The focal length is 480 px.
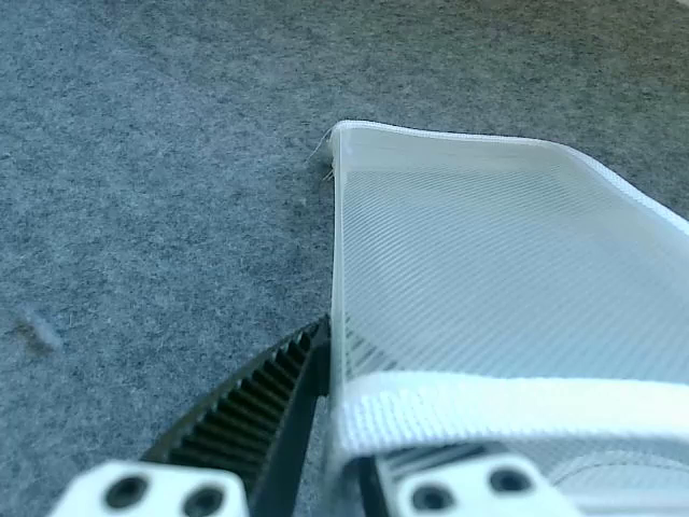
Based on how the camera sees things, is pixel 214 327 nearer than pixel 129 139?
Yes

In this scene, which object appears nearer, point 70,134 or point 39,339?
point 39,339

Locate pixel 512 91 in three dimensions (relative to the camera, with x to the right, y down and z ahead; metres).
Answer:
(0.105, -0.104, 0.305)

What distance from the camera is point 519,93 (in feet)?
0.998

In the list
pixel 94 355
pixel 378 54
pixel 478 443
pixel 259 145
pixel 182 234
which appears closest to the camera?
pixel 478 443

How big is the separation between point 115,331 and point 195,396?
0.048m

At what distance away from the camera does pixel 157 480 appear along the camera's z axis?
7.4 cm

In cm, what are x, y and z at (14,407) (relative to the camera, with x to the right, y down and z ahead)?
(-13.0, 5.9, 19.2)

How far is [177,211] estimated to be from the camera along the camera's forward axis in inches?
9.74

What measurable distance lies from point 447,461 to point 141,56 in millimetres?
323

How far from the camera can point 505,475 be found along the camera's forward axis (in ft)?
0.249

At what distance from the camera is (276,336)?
21.1 centimetres

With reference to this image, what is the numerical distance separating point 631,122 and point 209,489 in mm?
314

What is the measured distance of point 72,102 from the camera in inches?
11.48

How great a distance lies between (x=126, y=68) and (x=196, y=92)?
53 mm

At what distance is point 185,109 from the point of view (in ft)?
0.950

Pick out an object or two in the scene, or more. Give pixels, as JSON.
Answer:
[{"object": "pouch", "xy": [484, 280]}]

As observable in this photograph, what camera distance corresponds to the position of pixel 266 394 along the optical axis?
0.104m
